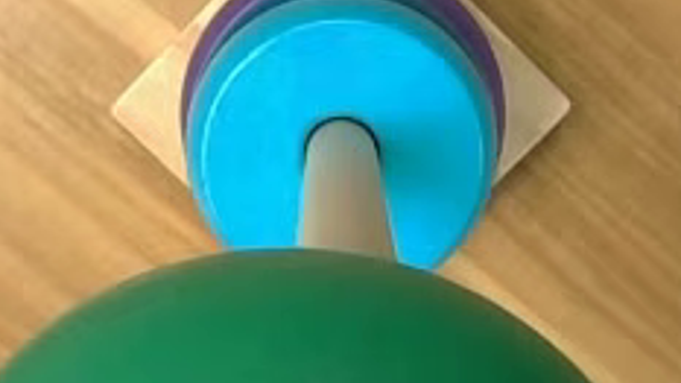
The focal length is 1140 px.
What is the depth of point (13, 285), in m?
0.318
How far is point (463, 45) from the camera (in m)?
0.247
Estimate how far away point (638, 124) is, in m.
0.305
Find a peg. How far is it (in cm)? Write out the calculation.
Pixel: (340, 188)
Edges: (302, 188), (384, 188)
Size in pixels = 384 − 302 = 82 px
Real size ≈ 1.4 cm
Depth = focal length × real size ÷ size in pixels = 1140 × 1.4 ÷ 82 = 19.5 cm
